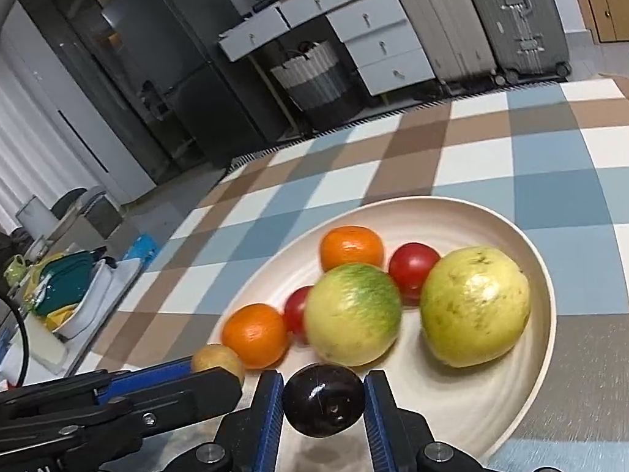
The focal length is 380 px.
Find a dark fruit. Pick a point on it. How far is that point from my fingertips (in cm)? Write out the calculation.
Where the fingertips would meet: at (324, 394), depth ≈ 12.9 cm
Dark fruit: at (322, 398), depth ≈ 11.1 cm
Forward = object depth - fingertip depth = 11.1 - 12.9 = -1.8 cm
Right of the fingertips ≈ -0.1 cm
Down from the fingertips ≈ -0.4 cm
Total distance = sqrt(forward^2 + right^2 + down^2) = sqrt((-1.8)^2 + (-0.1)^2 + (-0.4)^2) = 1.8 cm
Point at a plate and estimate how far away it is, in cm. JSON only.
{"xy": [472, 409], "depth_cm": 14.8}
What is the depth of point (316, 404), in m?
0.11
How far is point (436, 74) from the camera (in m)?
1.47
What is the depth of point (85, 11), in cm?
166.8
